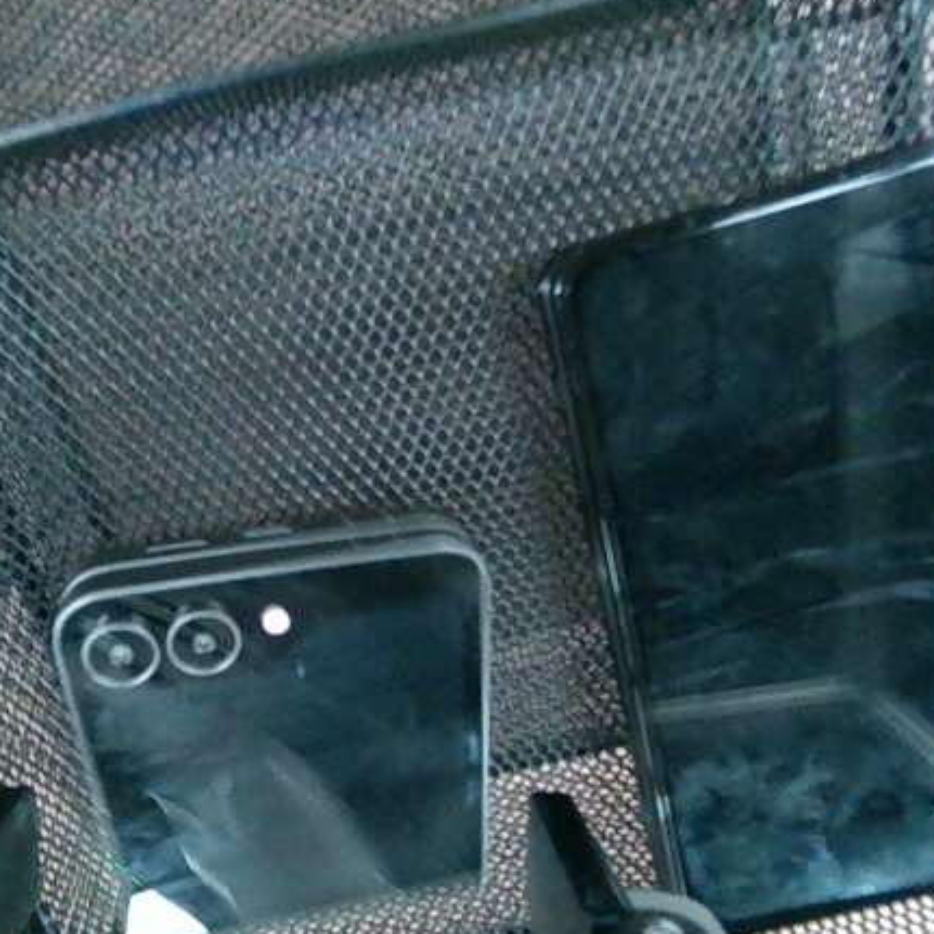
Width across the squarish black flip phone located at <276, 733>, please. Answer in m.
0.079 metres
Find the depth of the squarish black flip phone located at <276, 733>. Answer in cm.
16.0 centimetres
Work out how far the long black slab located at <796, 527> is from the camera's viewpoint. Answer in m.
0.152 metres
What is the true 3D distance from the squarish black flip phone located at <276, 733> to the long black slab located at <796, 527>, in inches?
4.1 inches
